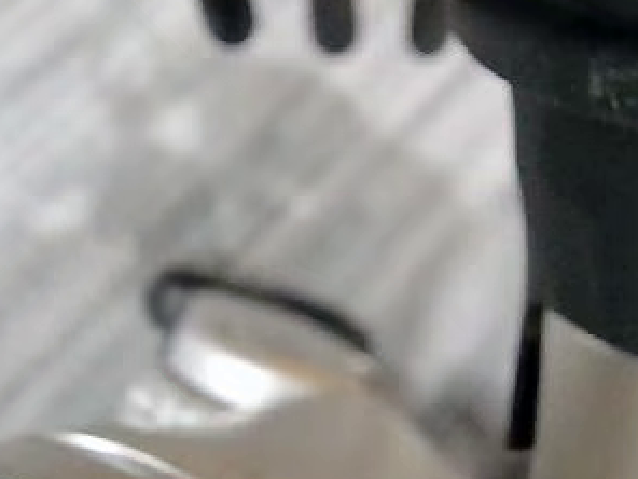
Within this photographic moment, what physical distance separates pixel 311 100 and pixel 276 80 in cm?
3.4

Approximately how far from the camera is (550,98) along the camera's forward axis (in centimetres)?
6.6

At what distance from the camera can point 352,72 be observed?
22.09 inches

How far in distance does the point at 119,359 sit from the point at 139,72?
0.753 feet

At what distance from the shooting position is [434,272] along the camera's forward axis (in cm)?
57.4

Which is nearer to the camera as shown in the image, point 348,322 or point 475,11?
point 475,11

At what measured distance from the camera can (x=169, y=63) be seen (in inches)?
21.10

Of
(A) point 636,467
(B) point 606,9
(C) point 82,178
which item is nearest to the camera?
(B) point 606,9

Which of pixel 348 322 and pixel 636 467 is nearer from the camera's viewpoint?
pixel 636 467

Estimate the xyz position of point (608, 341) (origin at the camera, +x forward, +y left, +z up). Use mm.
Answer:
(79, -35, -12)

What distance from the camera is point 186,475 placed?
21.6 centimetres

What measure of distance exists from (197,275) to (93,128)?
0.472ft

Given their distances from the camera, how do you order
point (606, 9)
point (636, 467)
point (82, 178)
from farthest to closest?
point (82, 178)
point (636, 467)
point (606, 9)

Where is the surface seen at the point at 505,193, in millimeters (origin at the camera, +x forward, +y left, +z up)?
(585, -170, 43)

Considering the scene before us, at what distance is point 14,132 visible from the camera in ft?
1.70

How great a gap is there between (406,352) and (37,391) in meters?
0.29

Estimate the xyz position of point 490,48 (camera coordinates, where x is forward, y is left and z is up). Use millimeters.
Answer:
(70, -19, 21)

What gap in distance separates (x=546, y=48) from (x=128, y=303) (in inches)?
19.84

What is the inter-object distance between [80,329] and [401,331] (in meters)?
0.26

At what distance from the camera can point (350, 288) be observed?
56.1 centimetres

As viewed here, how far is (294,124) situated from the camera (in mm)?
553

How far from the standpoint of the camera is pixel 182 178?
538 mm
